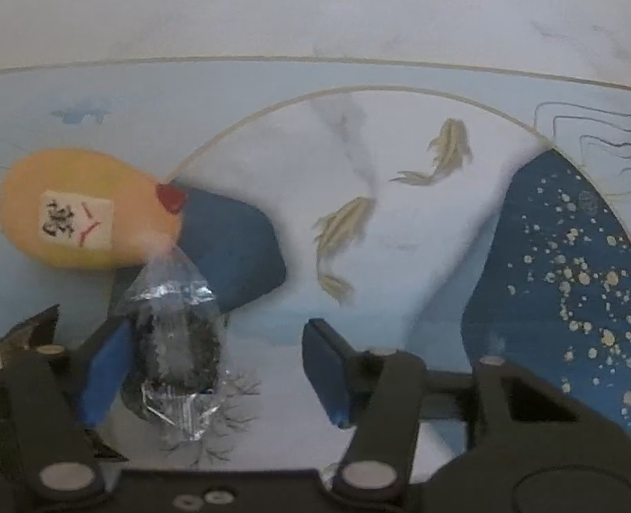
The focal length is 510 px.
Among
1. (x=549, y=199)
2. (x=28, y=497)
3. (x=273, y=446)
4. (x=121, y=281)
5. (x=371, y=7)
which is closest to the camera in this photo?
(x=28, y=497)

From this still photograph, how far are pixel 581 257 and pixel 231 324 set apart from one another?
15.9 cm

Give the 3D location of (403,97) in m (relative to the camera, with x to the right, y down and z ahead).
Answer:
(0.047, -0.080, 0.252)

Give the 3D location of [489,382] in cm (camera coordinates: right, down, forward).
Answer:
(3.2, 2.3, 8.7)

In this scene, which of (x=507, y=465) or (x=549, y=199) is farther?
(x=549, y=199)

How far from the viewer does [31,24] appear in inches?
11.15

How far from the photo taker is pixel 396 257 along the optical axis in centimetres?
21.2

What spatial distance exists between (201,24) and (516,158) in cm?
19.3

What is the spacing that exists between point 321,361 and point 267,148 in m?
0.133

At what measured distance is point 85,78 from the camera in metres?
0.258

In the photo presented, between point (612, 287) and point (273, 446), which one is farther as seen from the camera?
point (612, 287)

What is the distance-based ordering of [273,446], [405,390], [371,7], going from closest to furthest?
[405,390] → [273,446] → [371,7]

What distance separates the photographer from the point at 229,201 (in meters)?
0.222

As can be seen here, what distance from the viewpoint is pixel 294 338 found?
0.196 meters

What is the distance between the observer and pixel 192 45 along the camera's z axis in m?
0.269

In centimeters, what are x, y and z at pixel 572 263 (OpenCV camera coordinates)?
(11.8, 0.5, 21.2)

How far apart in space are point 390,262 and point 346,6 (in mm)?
170

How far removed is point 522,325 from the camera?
20.0 cm

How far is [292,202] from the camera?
0.732 feet

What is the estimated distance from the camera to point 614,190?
23.1 centimetres

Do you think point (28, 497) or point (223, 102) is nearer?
point (28, 497)

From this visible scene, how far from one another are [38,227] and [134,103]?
0.355 ft

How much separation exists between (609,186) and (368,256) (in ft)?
0.448
